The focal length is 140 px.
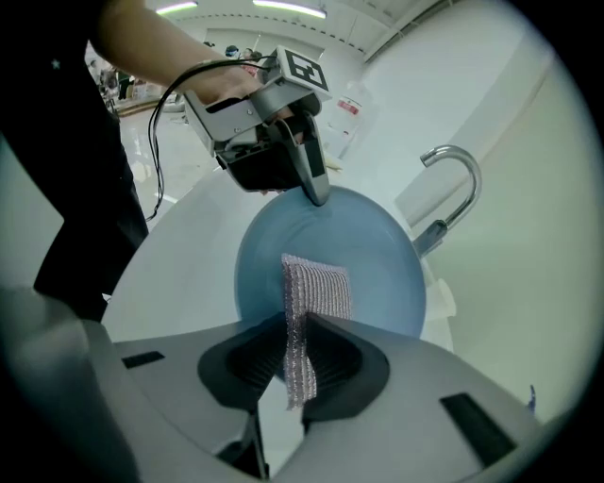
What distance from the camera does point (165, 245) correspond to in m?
0.16

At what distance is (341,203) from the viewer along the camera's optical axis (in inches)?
7.24

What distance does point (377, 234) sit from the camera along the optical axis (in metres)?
0.19

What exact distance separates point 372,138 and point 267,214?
1005 mm

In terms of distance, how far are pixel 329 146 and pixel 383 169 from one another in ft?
2.58

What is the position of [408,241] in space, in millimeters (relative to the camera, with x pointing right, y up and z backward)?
(167, 1, -188)

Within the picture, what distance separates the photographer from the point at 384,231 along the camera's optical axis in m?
0.19

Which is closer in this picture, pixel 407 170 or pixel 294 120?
pixel 294 120

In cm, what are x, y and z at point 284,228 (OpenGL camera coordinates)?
(-1.5, 1.4, -15.0)

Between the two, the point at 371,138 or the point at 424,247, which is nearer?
the point at 424,247

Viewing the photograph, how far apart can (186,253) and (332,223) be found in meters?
0.21

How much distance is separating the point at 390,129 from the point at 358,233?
2.695 ft

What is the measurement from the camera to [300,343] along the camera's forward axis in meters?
0.10

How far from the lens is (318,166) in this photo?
14.4cm

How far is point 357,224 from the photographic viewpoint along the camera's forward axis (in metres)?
0.19

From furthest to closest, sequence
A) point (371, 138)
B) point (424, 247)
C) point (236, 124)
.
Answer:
point (371, 138) > point (424, 247) > point (236, 124)

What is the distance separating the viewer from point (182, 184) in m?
1.12
